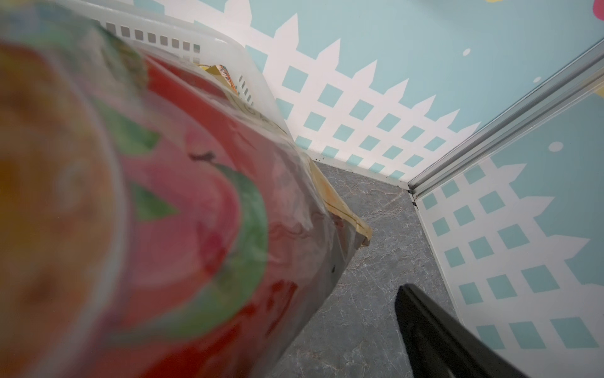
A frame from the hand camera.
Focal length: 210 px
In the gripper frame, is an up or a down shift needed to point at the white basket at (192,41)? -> up
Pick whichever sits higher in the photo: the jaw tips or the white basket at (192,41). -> the white basket at (192,41)
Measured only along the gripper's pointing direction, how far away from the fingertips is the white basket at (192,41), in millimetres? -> 241 millimetres
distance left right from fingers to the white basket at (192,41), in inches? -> 5.2 inches to the left
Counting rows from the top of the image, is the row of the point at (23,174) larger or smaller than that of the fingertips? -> smaller
